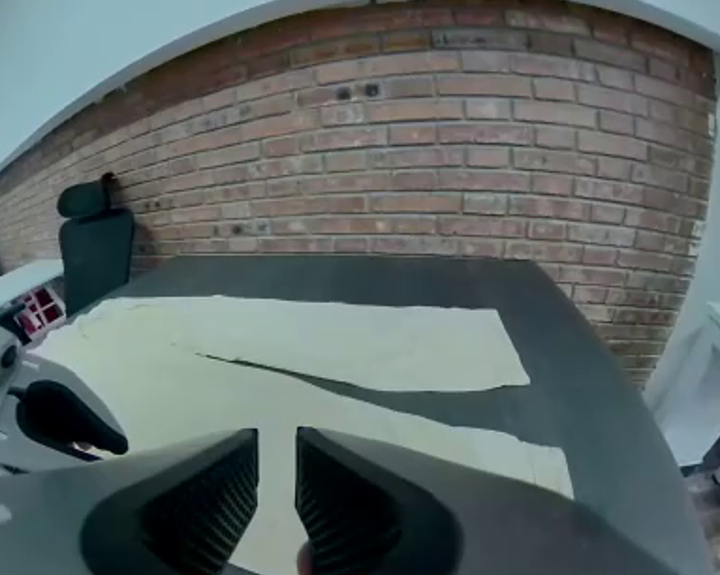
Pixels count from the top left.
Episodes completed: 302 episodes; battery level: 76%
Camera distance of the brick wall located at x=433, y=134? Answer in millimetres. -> 679
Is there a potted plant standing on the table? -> No, there is no potted plant on the table.
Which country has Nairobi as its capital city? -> Nairobi is the capital city of Kenya.
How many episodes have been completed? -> 302 episodes
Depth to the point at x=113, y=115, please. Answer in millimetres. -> 702
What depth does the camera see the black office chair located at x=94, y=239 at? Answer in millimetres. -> 781
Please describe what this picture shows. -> The picture shows a dark table with a large, partly torn pale sheet lying on it, viewed past two dark gripper fingers, with a brick wall and a black chair in the background.
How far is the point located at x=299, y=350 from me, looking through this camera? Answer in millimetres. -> 433
